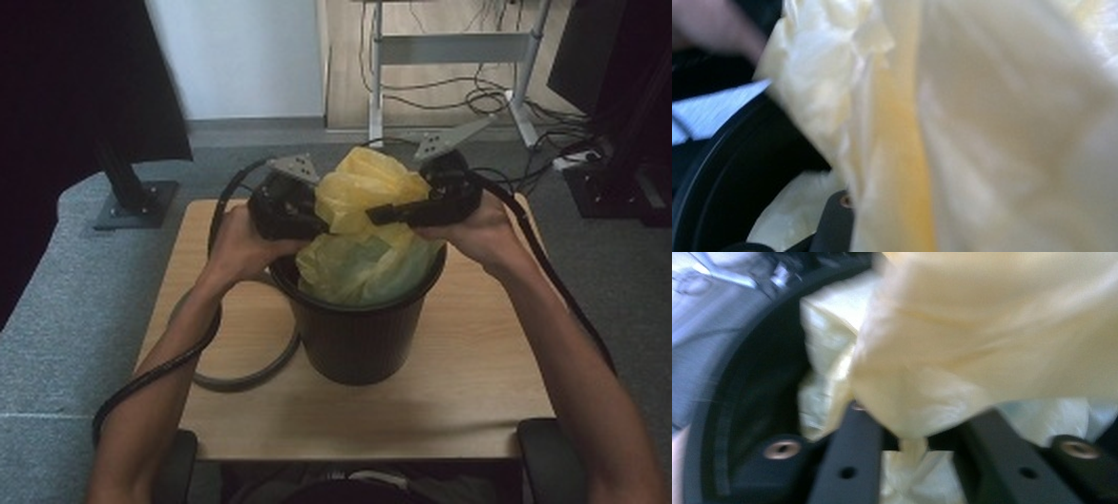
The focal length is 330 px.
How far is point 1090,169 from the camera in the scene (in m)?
0.142

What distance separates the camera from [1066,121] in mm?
163

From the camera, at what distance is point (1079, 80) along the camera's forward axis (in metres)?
0.168

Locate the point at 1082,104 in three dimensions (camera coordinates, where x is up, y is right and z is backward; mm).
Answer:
(11, 93, -166)

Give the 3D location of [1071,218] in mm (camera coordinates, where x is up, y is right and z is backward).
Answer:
(-38, 73, -136)

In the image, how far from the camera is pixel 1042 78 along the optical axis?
0.552ft

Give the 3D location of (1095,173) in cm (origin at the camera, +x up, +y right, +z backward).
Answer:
(-2.0, 8.5, -13.9)

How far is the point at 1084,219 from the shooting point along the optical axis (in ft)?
0.436

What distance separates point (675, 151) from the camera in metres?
0.487

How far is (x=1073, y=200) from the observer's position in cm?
14.0

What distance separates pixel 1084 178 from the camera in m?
0.141

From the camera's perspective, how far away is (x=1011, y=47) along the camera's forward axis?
6.77 inches
